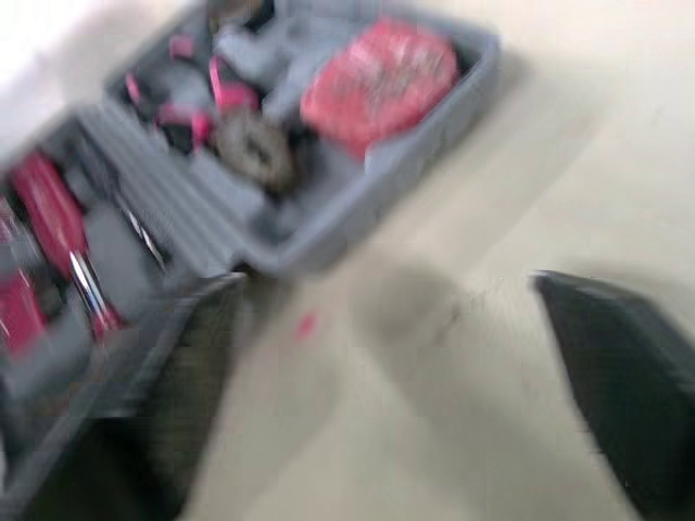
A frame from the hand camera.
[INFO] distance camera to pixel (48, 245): 19.3 cm
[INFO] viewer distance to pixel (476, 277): 12.6 cm
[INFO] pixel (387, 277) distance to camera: 13.7 cm
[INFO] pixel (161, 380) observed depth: 6.0 cm
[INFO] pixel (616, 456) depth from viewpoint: 7.2 cm
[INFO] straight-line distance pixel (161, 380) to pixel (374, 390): 7.4 cm
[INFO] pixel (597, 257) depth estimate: 11.5 cm
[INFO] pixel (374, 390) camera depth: 12.3 cm
